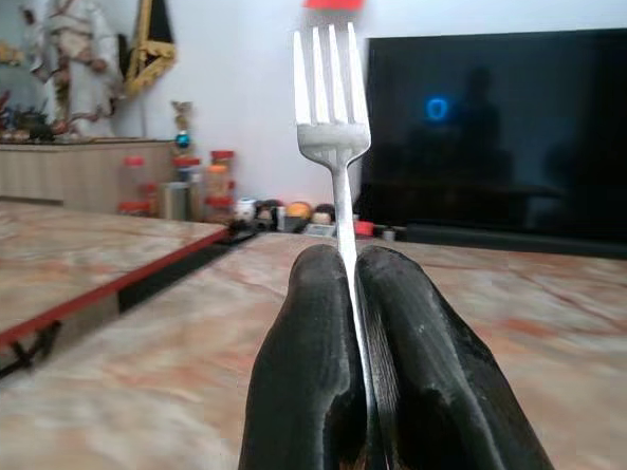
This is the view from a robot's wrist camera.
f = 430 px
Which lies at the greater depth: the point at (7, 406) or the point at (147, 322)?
point at (147, 322)
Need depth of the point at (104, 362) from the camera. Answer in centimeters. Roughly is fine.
42
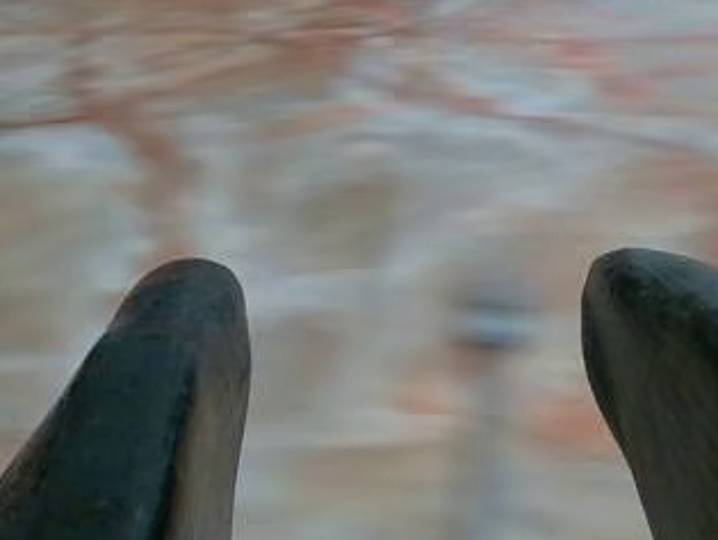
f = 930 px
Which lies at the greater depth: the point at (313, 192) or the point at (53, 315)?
point at (313, 192)
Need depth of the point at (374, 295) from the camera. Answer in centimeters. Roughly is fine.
35
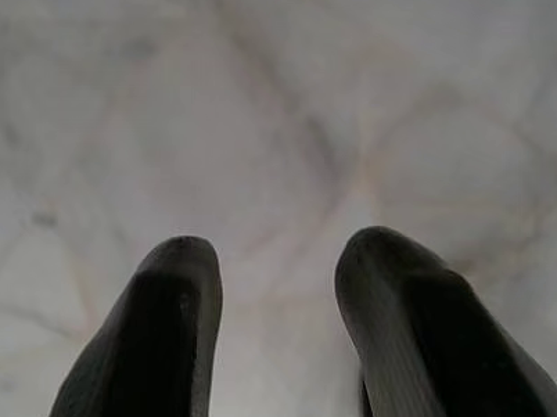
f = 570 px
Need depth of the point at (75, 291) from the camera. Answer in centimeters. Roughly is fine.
73
